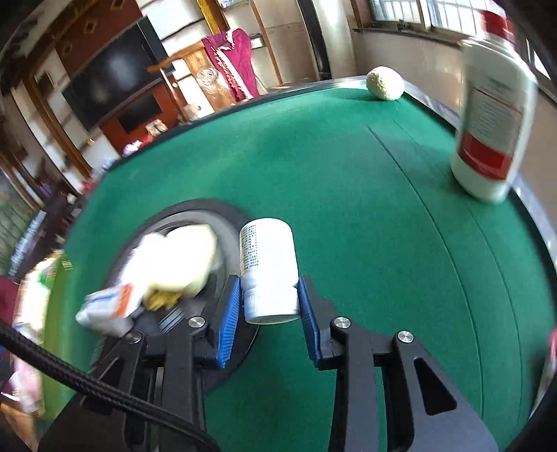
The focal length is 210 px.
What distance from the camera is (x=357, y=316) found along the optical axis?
4.83 inches

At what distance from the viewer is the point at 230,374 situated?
12.3 cm

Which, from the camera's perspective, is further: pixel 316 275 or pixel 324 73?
pixel 324 73

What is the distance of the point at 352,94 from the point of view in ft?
1.05

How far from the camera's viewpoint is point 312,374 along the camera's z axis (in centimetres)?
10.9

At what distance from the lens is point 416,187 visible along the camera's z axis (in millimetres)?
164

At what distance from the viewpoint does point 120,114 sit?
1550 mm

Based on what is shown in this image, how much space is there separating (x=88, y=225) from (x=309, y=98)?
0.54 metres

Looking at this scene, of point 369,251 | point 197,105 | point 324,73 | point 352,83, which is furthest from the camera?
point 197,105

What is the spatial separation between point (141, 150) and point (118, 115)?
183.4cm

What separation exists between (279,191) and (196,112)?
5.923 feet

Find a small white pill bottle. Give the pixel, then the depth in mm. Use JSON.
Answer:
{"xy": [267, 267], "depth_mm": 107}

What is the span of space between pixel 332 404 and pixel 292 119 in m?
0.35

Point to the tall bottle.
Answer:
[494,114]

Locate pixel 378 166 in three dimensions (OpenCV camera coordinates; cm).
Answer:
(11.5, -6.6, 19.5)

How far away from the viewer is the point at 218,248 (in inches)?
7.69

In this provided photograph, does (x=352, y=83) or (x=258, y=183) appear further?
(x=352, y=83)

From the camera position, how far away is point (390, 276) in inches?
5.14

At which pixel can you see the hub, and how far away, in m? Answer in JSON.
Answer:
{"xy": [222, 208], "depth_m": 0.227}

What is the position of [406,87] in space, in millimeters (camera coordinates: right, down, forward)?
(267, -274, 280)
